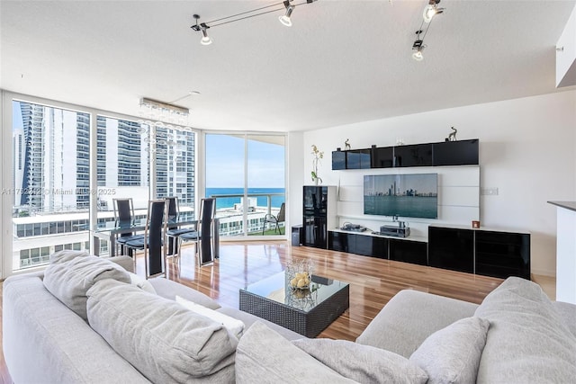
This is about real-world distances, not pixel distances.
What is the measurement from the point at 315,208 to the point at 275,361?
4869 millimetres

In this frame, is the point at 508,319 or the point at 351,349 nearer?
the point at 351,349

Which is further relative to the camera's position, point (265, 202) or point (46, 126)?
point (265, 202)

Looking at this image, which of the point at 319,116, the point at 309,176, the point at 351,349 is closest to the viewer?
the point at 351,349

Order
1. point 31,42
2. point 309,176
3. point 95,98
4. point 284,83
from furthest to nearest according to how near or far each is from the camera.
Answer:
point 309,176 > point 95,98 > point 284,83 > point 31,42

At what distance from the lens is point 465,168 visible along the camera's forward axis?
4.28 metres

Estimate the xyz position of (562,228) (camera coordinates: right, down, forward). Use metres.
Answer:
(2.29, 0.31, 2.24)

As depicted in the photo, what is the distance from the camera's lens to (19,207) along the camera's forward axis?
149 inches

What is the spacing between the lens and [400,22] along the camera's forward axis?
211 cm

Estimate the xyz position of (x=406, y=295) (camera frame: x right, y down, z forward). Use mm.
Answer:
(882, 771, 1997)

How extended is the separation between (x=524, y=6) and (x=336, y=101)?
2282 millimetres

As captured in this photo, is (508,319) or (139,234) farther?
(139,234)

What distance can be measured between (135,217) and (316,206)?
3.31 meters

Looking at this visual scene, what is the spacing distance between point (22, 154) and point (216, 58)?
3.33m

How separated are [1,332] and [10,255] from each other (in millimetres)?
2038

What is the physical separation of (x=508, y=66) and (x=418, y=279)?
106 inches

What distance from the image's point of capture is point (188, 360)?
0.73 meters

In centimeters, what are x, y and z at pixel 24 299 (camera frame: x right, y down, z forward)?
(-124, 51, 127)

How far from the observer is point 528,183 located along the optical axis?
3883 millimetres

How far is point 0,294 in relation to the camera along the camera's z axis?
122 inches

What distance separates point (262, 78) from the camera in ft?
10.4

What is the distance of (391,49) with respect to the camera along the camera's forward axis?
2523 mm

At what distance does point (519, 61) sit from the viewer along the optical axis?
2.76 meters
